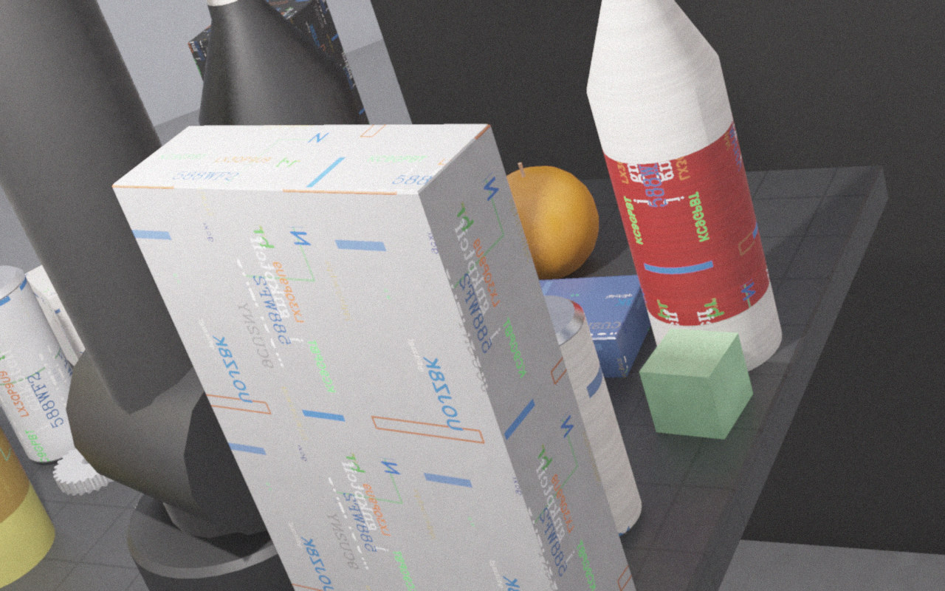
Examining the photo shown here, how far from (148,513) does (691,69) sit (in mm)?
408

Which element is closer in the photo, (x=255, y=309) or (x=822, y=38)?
(x=255, y=309)

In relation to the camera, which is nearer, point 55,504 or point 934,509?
point 55,504

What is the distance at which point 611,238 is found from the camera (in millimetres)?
1135

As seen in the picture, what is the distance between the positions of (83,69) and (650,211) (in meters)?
0.32

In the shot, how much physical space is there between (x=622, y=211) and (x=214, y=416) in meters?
0.27

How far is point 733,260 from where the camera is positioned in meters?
0.91

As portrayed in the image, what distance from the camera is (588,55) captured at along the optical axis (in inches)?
61.89

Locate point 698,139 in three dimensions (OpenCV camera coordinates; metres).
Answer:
(0.125, -0.086, 0.872)

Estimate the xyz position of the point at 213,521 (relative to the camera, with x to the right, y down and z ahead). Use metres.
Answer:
(-0.139, 0.121, 0.847)

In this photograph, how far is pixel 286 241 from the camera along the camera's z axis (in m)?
0.68

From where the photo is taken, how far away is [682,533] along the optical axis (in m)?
0.84

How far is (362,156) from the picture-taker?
0.67 metres

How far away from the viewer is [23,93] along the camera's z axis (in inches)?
29.85

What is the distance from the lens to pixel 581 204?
1072mm

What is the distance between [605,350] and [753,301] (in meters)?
0.10

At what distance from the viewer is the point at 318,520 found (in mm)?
793

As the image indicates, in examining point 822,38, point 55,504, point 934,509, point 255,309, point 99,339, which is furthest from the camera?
point 934,509

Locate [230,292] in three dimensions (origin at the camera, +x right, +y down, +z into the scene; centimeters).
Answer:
(-11.1, -0.2, 72.3)

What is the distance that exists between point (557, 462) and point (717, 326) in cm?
24.3

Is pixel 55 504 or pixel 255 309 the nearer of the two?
pixel 255 309

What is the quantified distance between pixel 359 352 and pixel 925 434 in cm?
110.5

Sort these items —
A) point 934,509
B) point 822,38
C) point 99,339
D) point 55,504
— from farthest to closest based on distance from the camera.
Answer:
1. point 934,509
2. point 822,38
3. point 55,504
4. point 99,339
